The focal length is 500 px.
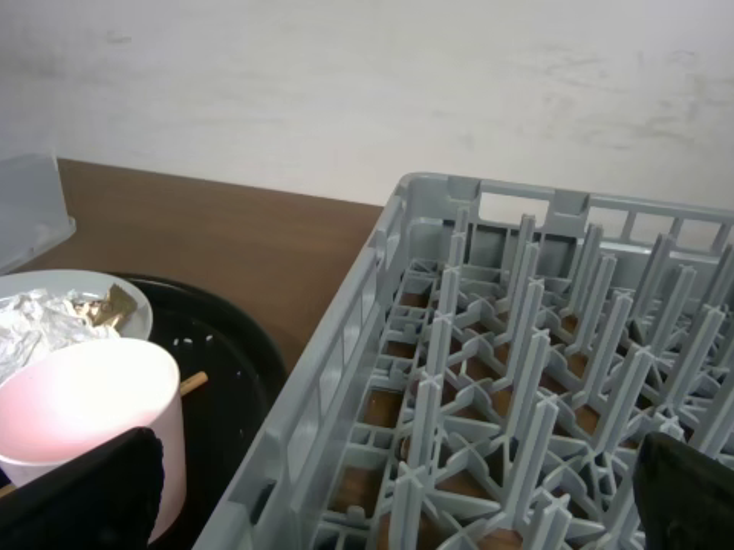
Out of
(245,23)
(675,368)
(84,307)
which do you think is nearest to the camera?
(675,368)

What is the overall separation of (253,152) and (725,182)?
1.863 feet

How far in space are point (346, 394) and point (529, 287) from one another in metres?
0.13

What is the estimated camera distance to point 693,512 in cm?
7.4

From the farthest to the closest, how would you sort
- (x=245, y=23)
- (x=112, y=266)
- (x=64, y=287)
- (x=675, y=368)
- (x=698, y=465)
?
(x=245, y=23) → (x=112, y=266) → (x=64, y=287) → (x=675, y=368) → (x=698, y=465)

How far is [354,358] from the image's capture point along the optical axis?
297mm

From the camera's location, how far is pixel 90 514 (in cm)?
7.7

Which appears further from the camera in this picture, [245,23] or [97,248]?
[245,23]

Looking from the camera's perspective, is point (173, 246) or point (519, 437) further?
point (173, 246)

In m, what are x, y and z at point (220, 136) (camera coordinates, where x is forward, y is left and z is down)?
(0.663, 0.191, -0.182)

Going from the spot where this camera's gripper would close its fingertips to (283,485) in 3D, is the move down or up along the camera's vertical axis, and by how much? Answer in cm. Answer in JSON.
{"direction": "down", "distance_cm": 4.9}

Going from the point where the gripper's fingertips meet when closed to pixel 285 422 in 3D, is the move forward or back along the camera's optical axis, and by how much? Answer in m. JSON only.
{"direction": "forward", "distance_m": 0.103}

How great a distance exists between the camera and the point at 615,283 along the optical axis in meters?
0.45

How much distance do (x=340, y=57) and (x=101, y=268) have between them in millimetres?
344

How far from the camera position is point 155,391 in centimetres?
25.9

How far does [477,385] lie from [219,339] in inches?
7.92

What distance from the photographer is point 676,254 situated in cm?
41.4

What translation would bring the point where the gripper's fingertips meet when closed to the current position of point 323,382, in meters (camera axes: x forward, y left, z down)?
(0.145, 0.026, 0.017)

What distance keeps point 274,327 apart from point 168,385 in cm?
17.6

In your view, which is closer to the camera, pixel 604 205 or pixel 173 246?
pixel 604 205

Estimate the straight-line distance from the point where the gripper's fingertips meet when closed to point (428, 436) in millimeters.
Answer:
157

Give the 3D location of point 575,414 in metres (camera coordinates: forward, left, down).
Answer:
(0.334, -0.145, 0.097)

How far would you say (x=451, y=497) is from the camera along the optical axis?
261 mm

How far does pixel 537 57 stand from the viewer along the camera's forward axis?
520 mm

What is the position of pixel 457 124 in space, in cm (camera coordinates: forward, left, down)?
(57.5, -10.7, -17.6)

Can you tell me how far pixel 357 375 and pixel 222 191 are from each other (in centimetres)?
45.1

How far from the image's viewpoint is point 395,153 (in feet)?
2.00
